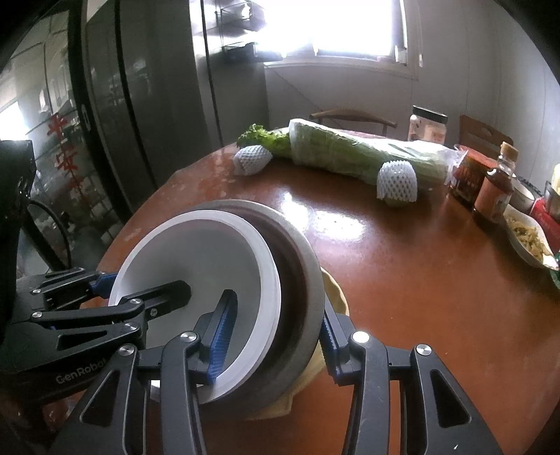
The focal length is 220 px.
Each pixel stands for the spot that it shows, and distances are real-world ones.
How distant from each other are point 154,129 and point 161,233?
3.287 feet

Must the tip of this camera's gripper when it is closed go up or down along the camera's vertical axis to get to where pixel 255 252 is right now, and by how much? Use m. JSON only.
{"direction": "up", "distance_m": 0.030}

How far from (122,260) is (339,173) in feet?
1.245

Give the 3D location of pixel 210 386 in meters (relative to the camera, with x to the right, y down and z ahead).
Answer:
(-0.026, 0.057, 0.067)

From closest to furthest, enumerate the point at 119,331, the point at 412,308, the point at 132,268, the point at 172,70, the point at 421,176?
the point at 119,331, the point at 132,268, the point at 412,308, the point at 421,176, the point at 172,70

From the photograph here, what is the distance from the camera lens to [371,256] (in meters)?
0.226

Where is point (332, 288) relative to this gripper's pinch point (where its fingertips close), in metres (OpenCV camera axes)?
(0.037, -0.003, 0.011)

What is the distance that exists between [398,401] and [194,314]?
0.568ft

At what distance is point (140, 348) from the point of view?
0.236ft

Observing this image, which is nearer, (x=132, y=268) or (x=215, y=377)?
(x=215, y=377)

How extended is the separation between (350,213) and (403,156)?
132 mm

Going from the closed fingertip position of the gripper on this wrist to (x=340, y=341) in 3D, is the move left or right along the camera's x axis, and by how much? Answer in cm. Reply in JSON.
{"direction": "right", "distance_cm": 2.4}

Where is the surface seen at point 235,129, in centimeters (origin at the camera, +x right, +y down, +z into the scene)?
(-19.8, -52.9, 93.4)

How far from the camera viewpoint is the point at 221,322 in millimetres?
90

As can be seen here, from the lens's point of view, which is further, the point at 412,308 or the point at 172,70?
the point at 172,70

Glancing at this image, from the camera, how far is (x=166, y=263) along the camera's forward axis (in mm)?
136

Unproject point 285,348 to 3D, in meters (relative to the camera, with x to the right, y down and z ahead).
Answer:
(0.004, 0.047, 0.085)

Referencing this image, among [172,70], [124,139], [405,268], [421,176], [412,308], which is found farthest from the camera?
[124,139]

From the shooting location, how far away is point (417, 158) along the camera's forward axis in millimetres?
269

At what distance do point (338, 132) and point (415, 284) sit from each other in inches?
10.11

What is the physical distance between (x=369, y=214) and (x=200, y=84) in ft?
2.523

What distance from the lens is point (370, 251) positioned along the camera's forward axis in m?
0.231

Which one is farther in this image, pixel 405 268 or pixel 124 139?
pixel 124 139

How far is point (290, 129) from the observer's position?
34.4 cm

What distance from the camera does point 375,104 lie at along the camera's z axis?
3.247 feet

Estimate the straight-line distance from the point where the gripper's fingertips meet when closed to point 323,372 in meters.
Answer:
0.077

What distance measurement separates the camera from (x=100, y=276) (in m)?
0.122
